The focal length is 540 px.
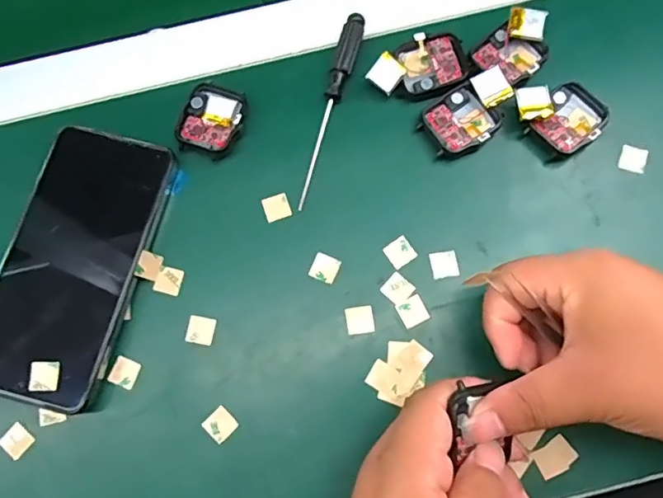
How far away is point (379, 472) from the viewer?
0.238m

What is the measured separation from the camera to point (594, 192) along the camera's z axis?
12.93 inches

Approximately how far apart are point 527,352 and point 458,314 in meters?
0.051

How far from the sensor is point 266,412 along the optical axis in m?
0.303

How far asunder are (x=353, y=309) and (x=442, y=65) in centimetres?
16.4

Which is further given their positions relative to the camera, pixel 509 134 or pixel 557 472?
pixel 509 134

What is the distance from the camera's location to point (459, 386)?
0.842ft

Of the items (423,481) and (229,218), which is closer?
(423,481)

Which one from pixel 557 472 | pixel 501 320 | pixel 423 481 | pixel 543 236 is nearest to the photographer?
pixel 423 481

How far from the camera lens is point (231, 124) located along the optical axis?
0.336 m

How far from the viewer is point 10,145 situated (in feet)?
1.144

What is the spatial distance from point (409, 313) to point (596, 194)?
137 mm

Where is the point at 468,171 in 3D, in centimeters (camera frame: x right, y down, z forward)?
(8.4, -4.8, 33.2)

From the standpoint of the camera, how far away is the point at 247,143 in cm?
34.0

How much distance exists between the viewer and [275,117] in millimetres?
342

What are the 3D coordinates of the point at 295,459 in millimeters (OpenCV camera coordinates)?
(-20, 115, 295)

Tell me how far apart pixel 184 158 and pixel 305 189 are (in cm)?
7.8

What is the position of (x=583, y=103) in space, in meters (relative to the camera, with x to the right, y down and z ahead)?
(0.157, -0.091, 0.336)

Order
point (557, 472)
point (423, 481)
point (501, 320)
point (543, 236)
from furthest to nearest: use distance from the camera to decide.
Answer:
1. point (543, 236)
2. point (557, 472)
3. point (501, 320)
4. point (423, 481)

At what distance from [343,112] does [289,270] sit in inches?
4.16

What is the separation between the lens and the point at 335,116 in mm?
340

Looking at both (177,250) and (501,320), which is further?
(177,250)

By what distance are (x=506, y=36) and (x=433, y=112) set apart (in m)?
0.069
